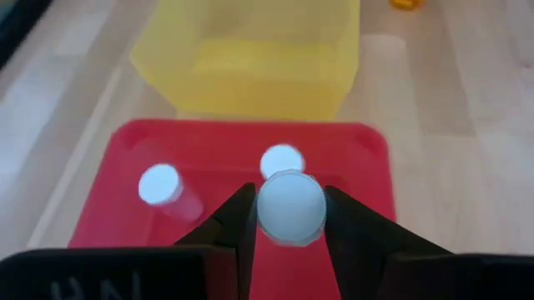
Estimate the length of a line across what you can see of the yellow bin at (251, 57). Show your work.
Actual span ~ 18.0 cm
Edge pixels: (132, 60), (357, 60)
Span in pixels = 357 - 132 = 225 px
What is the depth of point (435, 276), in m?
0.04
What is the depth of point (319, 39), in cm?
29.6
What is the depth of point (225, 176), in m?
0.24
